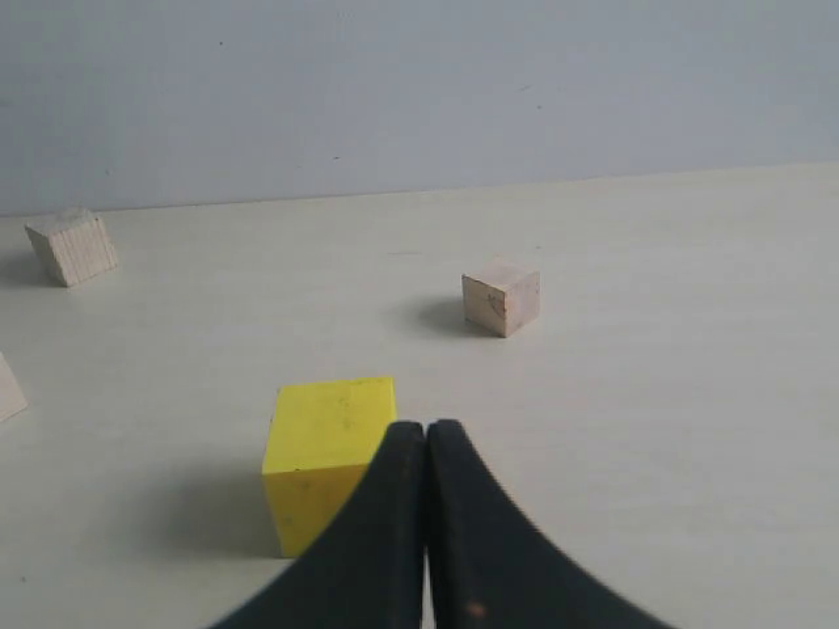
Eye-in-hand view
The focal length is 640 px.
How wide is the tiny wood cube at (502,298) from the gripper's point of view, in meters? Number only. 0.055
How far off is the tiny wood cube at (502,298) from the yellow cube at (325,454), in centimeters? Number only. 18.9
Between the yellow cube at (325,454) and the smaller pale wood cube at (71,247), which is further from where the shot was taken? smaller pale wood cube
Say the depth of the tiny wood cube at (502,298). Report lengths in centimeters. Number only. 43.9
